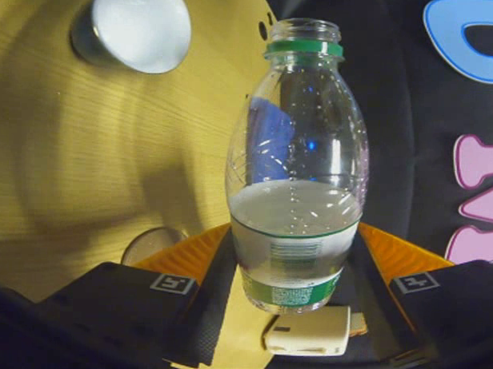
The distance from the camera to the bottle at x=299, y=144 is 9.6 cm.
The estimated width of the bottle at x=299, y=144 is 5.8 cm.
